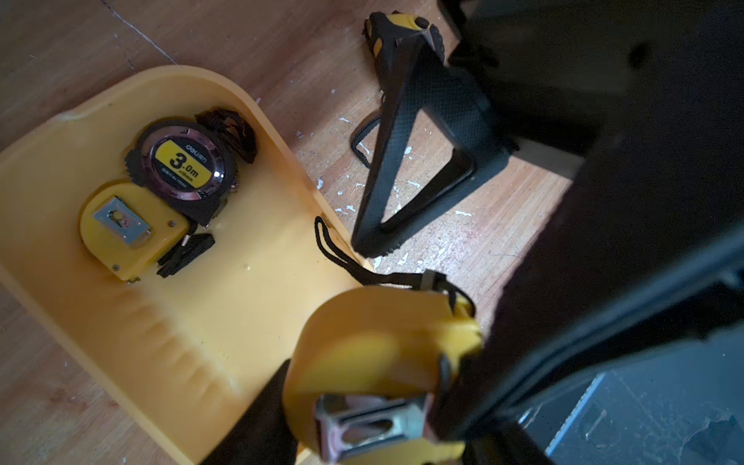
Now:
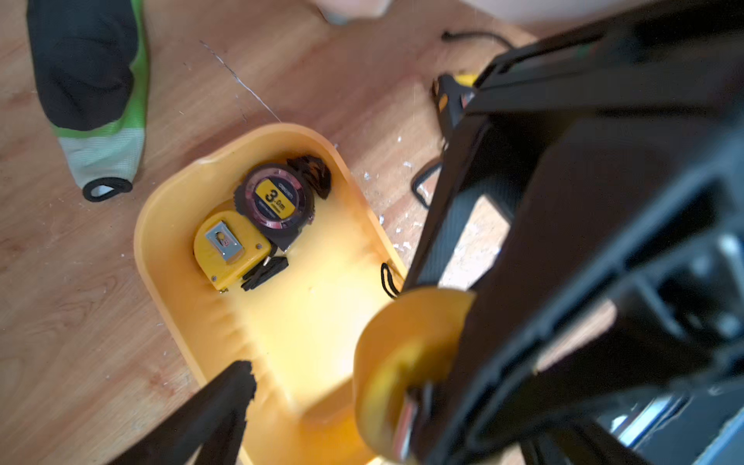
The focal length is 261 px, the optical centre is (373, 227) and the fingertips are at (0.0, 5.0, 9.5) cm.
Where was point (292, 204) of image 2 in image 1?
[207, 169]
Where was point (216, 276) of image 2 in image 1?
[118, 264]
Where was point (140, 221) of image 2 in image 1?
out of view
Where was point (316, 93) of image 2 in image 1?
[225, 34]
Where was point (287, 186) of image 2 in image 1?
[198, 147]
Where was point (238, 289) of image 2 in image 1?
[153, 276]
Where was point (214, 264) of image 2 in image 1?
[114, 250]
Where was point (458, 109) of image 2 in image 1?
[393, 51]
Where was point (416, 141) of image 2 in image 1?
[352, 93]
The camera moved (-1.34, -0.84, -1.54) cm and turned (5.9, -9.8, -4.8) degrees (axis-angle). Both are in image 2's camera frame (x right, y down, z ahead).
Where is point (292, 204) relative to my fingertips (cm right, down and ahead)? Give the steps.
In image 1: (207, 169)
Lens distortion: small
With the camera's turn undone = (207, 169) rotated by (-5.9, 9.8, 4.8) degrees = (270, 190)
Shift in x = 270 - 292 = -22 px
Pixels from centre = 270 - 373 = -103 px
Depth = (focal length · move right - pixels from centre · move ahead) / shift = (261 · (-1.34) - (-103) · (-1.54)) / (-22) = (-349.74 - 158.62) / (-22) = -508.36 / (-22) = 23.1 cm
Right of the camera = (x - centre x) · depth / focal length = (292 - 373) · 23.1 / 261 = -7.2 cm
Down from the camera = (y - centre y) · depth / focal length = (204 - 227) · 23.1 / 261 = -2.0 cm
From the fingertips = (right, down, depth) - fingertips = (-7.2, -2.0, 23.1) - (0.0, 5.0, 9.5) = (-7.2, -7.0, 13.6) cm
Would closing now pinch that exact spot? no
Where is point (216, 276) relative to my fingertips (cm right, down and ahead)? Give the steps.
In image 1: (118, 264)
Lens distortion: small
With the camera's turn undone = (118, 264) rotated by (-5.9, 9.8, 4.8) degrees = (188, 268)
Shift in x = 188 - 216 = -28 px
Pixels from centre = 188 - 373 = -185 px
Depth = (focal length · move right - pixels from centre · move ahead) / shift = (261 · (-1.34) - (-185) · (-1.54)) / (-28) = (-349.74 - 284.9) / (-28) = -634.64 / (-28) = 22.7 cm
Right of the camera ≈ -13.7 cm
Down from the camera ≈ 4.0 cm
From the fingertips = (right, down, depth) - fingertips = (-13.7, 4.0, 22.7) - (0.0, 5.0, 9.5) = (-13.7, -1.0, 13.2) cm
Would closing now pinch that exact spot? no
